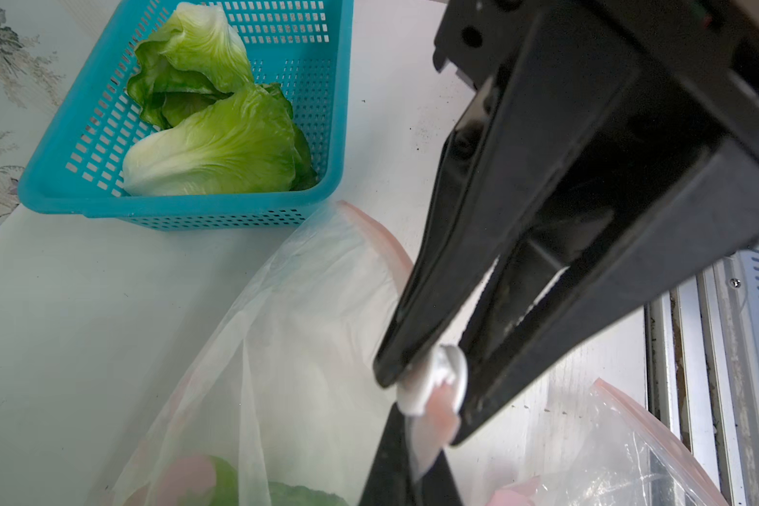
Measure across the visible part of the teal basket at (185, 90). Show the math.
Actual size ≈ 26.6 cm
Opposite edges: (73, 84), (347, 99)
Size in the image = √((347 − 73)² + (99 − 84)²) = 274 px
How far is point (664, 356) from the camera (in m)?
0.322
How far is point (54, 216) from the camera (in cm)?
37.3
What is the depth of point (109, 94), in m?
0.338
